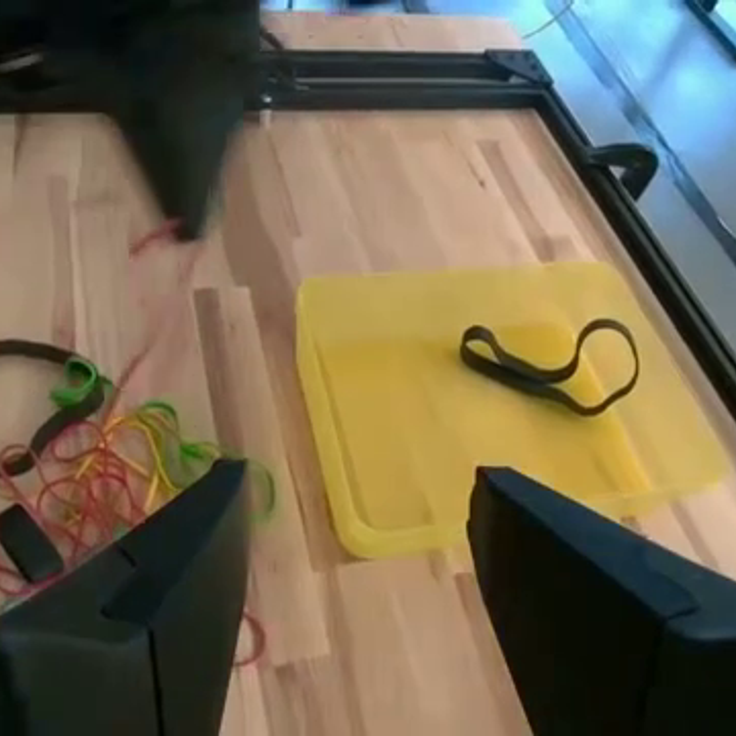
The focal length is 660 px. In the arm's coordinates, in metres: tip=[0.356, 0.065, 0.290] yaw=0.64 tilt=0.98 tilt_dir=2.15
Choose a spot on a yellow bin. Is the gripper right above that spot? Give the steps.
Yellow bin: pixel (411, 420)
Where the gripper would land: (267, 729)
Gap right in the picture ≈ 0.096 m
Gap up in the picture ≈ 0.201 m
Picture right, in the arm's axes = (cos(yaw), sin(yaw)) = (cos(0.64), sin(0.64)) = (0.802, 0.597)
Picture up, in the arm's axes = (-sin(yaw), cos(yaw)) = (-0.597, 0.802)
Move = gap right · picture right + gap up · picture up = 0.096 · (0.802, 0.597) + 0.201 · (-0.597, 0.802) = (-0.043, 0.219) m
Target = tip + move = (0.356, 0.065) + (-0.043, 0.219) = (0.313, 0.284) m
Distance to move = √((-0.043)² + 0.219²) = 0.223 m
Lined up (within 0.02 m)? 0.223 ≥ 0.02, so no
